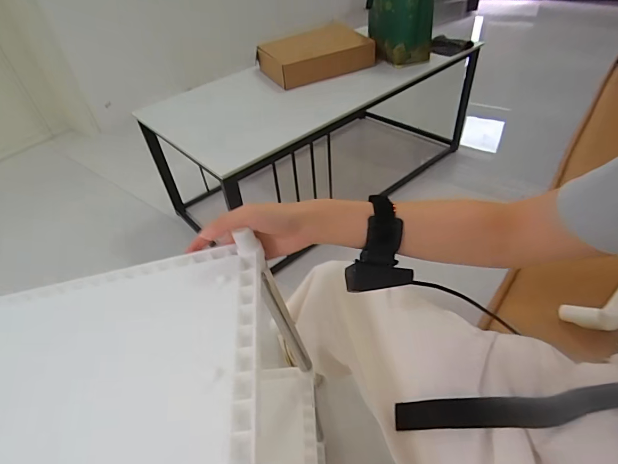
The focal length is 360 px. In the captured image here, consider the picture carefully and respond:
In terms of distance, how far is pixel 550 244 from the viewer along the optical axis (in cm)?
34.5

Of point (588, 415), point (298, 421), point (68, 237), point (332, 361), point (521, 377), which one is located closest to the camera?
point (588, 415)

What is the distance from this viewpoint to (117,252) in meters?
1.48

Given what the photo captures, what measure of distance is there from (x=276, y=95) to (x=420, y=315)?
938mm

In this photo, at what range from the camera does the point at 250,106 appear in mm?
1182

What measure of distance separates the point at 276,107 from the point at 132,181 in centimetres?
75.8

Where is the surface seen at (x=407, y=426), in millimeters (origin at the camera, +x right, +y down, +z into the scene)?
(116, 231, 432)

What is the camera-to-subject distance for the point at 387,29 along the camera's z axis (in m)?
1.27

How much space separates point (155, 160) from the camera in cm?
128.1

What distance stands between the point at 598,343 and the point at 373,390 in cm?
37.7

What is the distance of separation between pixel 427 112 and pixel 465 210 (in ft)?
5.93

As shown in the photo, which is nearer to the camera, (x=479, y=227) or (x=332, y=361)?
(x=479, y=227)

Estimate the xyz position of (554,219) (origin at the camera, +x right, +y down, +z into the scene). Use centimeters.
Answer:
(22.4, -1.1, 33.8)

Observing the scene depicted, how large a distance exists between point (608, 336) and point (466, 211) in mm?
405

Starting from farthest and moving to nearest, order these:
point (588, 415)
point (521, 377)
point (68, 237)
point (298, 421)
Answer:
point (68, 237), point (298, 421), point (521, 377), point (588, 415)

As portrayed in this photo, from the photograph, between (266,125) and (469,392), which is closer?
(469,392)

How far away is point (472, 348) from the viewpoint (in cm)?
45.7

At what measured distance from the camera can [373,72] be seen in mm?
1304

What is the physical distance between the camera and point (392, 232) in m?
0.37

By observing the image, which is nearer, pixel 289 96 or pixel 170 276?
pixel 170 276

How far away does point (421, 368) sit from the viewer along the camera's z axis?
1.534ft

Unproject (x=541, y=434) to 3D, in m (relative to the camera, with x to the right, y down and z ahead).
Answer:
(0.226, 0.198, 0.362)

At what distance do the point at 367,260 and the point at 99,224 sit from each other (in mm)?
1407
